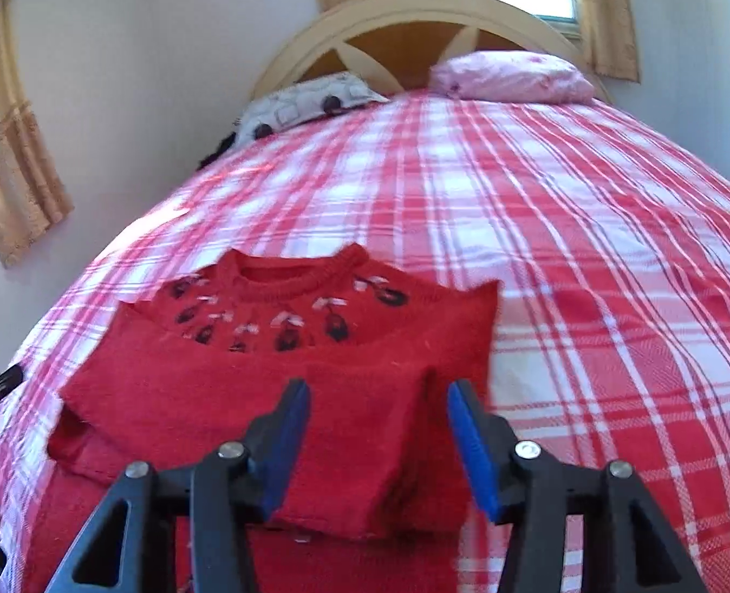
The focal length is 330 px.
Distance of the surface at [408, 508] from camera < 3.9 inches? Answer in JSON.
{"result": false}
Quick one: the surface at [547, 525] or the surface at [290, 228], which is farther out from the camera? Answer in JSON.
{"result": "surface at [290, 228]"}
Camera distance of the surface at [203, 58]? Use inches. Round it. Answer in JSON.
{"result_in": 55}
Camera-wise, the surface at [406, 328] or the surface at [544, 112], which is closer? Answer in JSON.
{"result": "surface at [406, 328]"}
